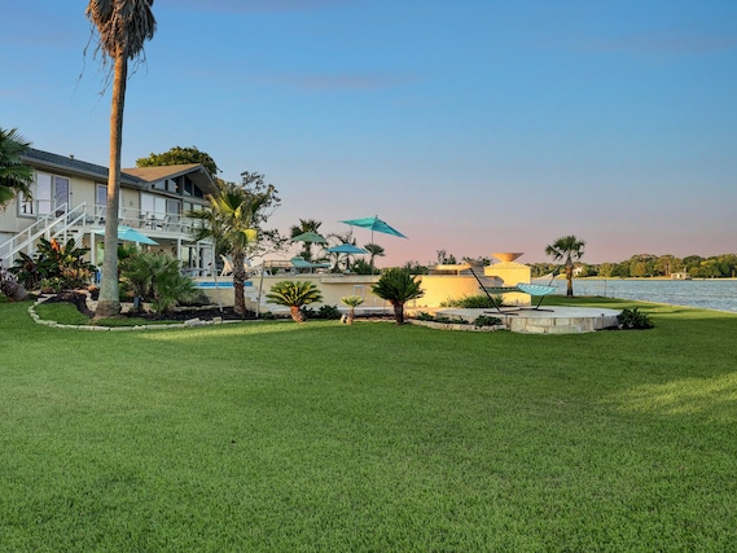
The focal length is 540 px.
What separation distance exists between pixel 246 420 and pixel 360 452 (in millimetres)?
1533

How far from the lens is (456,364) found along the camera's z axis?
355 inches

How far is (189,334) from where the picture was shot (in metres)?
12.8

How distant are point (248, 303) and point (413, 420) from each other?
1382cm

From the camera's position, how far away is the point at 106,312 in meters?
15.1

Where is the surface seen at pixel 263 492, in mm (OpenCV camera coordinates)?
(-710, 1464, 3642)

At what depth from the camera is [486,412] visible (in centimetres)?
582

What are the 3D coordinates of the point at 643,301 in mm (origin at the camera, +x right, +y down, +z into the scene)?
(16571, 1492, 32559)

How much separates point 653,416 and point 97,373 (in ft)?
24.4

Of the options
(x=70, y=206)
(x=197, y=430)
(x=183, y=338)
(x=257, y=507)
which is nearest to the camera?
(x=257, y=507)

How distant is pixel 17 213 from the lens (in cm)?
2218

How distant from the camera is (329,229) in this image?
128 feet

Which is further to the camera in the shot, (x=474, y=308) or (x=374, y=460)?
(x=474, y=308)

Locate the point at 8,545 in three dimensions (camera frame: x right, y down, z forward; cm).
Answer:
(-199, 149, 297)

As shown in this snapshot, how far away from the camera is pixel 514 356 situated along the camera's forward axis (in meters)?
9.88

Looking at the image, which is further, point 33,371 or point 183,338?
point 183,338

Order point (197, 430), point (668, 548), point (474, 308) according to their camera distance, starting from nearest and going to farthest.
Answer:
1. point (668, 548)
2. point (197, 430)
3. point (474, 308)

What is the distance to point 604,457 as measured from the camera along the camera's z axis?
435 centimetres

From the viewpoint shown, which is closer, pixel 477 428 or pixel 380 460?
pixel 380 460

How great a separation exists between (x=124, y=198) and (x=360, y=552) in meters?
28.7

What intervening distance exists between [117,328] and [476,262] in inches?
576

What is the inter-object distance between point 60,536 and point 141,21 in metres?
16.2

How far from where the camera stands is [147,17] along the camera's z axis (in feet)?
52.1
